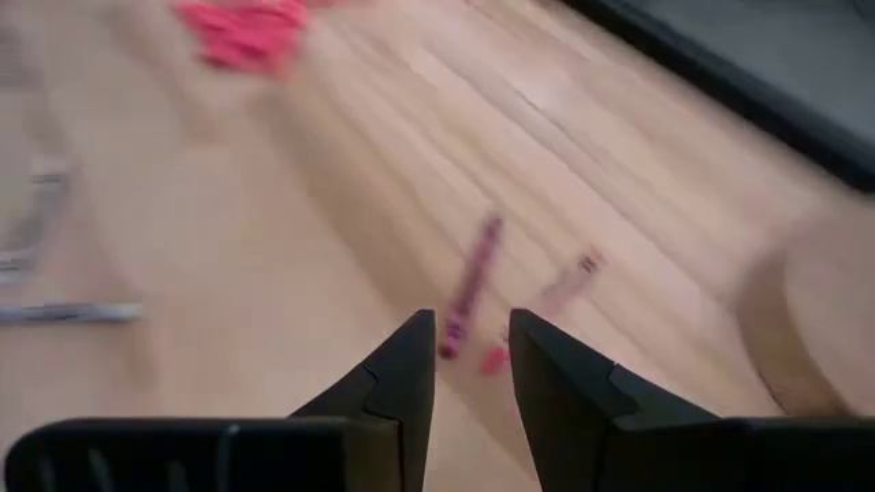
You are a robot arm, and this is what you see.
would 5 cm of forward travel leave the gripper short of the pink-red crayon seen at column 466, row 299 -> yes
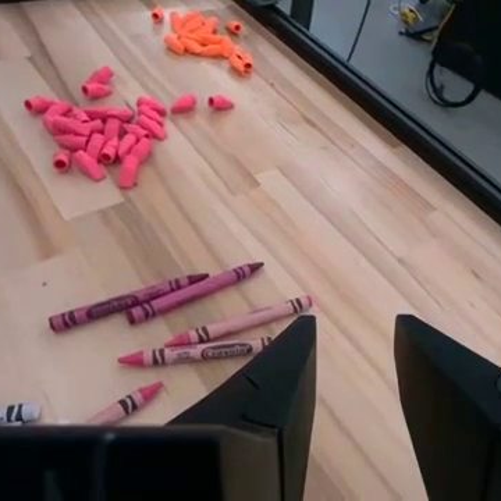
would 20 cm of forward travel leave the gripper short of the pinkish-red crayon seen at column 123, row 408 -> no
